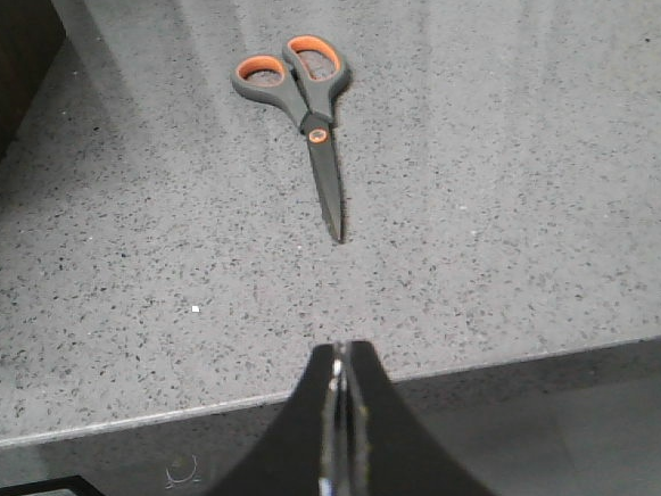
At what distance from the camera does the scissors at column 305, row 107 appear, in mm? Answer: 352
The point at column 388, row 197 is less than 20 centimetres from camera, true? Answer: No.
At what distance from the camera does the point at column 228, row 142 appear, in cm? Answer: 35.3
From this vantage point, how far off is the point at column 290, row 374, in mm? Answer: 241
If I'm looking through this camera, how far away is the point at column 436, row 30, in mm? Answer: 414
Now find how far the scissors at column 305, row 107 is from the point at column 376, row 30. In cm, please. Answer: 11.9
